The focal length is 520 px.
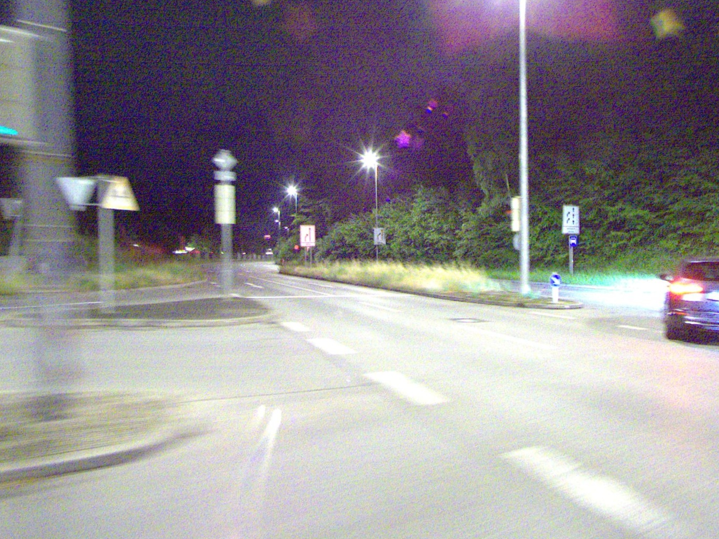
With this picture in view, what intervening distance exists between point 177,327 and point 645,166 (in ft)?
93.7

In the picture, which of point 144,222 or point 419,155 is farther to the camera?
point 144,222

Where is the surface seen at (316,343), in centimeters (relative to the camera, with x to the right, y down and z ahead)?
(-74, 121, 891)

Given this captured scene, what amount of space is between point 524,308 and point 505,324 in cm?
348

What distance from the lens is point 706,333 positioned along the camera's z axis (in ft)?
33.8

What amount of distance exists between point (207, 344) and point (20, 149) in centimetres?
510

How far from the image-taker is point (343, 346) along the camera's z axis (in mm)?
8529

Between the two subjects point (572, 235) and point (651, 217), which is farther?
point (572, 235)

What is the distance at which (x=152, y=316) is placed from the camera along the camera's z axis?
426 inches

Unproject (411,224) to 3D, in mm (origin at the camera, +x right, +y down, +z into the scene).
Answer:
(4661, -3878, 46689)

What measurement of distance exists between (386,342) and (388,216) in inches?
1726

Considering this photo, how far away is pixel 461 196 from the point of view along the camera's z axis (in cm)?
4164

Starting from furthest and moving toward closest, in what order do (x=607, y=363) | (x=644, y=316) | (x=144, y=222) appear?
(x=144, y=222) → (x=644, y=316) → (x=607, y=363)

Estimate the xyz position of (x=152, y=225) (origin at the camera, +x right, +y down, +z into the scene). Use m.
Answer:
(-27.77, -5.64, 69.33)

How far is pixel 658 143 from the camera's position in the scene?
28.7 m

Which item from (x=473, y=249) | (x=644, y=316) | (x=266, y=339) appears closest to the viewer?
(x=266, y=339)

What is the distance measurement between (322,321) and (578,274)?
21596mm

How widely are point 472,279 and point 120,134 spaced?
1466 cm

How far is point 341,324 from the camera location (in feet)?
36.3

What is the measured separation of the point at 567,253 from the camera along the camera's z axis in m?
30.5

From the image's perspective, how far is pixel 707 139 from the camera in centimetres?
2755

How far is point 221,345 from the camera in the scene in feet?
27.7

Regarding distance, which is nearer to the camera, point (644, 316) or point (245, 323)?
point (245, 323)
